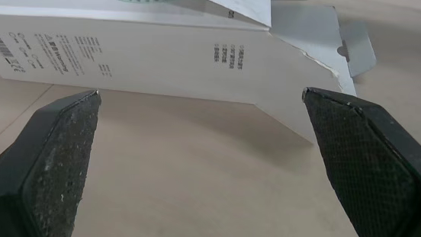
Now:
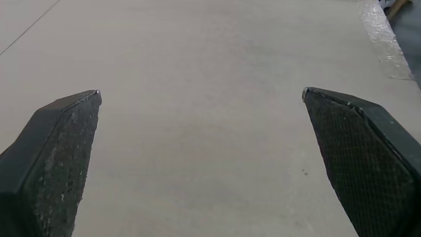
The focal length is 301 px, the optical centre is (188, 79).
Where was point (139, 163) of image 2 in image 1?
[231, 123]
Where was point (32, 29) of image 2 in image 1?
hidden
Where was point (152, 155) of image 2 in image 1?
[243, 118]
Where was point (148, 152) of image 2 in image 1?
[239, 116]
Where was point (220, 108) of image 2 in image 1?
hidden
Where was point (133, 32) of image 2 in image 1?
hidden
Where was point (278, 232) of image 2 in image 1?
hidden
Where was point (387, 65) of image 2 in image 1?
out of view
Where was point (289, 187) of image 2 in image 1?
hidden
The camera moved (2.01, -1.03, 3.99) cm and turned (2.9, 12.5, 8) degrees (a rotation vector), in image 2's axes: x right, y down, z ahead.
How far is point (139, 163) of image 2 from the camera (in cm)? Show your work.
Match in image 1: (231, 123)
Lens distortion: small
Corrected for the turn = (231, 123) rotated by (-2.9, -12.5, -8) degrees = (172, 136)
Shift in x = 172 - 139 = 33 px
Pixels from centre = 172 - 188 = -16 px
Depth = (focal length * move right - pixels from centre * move ahead) / shift = (301 * 2.01 - (-16) * 3.99) / 33 = (605.01 - (-63.84)) / 33 = 668.85 / 33 = 20.3 cm
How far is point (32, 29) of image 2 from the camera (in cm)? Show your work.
Match in image 1: hidden, so can't triangulate
Depth ≈ 31.5 cm
